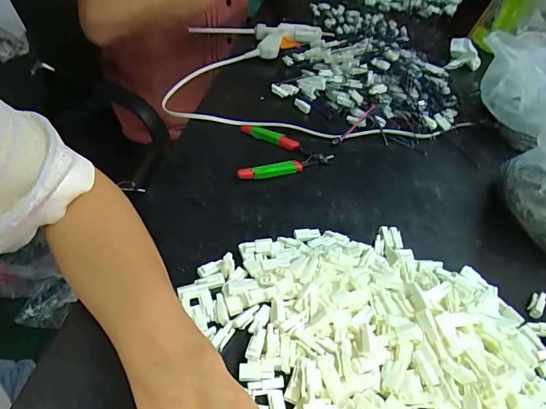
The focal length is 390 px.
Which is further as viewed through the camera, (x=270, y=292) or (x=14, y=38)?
(x=14, y=38)

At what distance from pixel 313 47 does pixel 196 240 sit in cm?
47.8

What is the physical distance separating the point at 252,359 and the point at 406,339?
0.12m

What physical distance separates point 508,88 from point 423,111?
0.10 metres

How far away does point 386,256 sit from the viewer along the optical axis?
1.199 ft

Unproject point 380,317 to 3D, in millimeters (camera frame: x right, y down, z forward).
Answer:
(86, 89, 311)

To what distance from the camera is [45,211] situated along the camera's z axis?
297 mm

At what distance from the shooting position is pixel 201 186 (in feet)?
1.40

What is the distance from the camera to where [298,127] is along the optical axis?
0.51 metres

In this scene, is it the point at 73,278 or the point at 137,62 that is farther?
the point at 137,62

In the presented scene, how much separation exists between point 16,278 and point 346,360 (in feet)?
3.84

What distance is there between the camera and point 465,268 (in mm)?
368

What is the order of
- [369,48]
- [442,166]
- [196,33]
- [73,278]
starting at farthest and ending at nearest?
[196,33]
[369,48]
[442,166]
[73,278]

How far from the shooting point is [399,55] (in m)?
0.59

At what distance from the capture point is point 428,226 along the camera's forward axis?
1.385ft

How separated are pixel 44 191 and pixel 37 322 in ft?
3.21

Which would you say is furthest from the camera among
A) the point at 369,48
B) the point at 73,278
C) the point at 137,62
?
the point at 137,62

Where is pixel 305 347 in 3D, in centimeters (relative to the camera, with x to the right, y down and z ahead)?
(2.4, 10.6, 29.1)

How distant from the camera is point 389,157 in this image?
1.670 feet

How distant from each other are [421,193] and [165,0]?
0.55m

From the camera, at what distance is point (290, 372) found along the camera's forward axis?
282 mm

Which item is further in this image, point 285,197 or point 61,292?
point 61,292

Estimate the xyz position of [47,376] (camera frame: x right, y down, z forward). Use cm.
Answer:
(-16.0, 12.2, 27.6)
